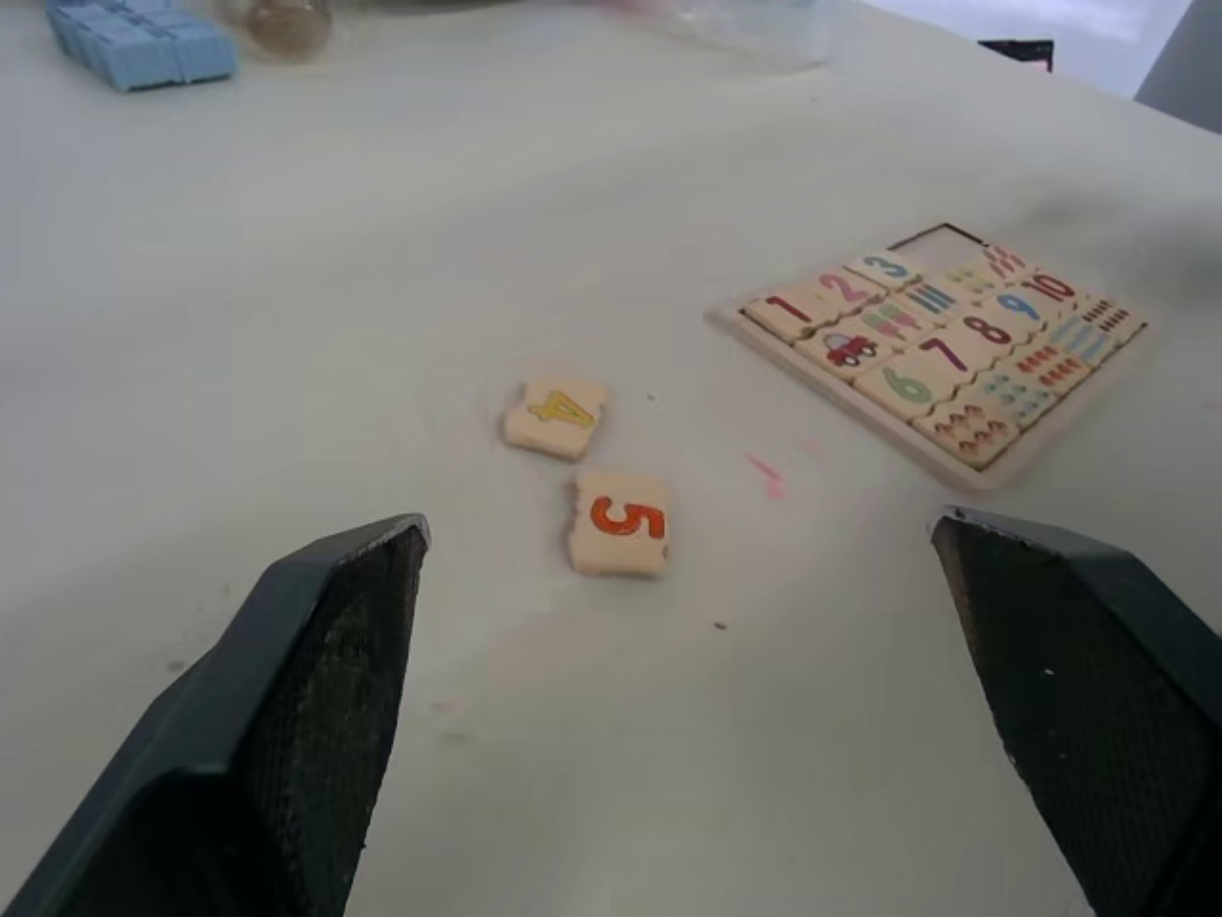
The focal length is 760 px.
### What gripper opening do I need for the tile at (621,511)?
2.7 centimeters.

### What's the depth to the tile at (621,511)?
21.8 centimeters.

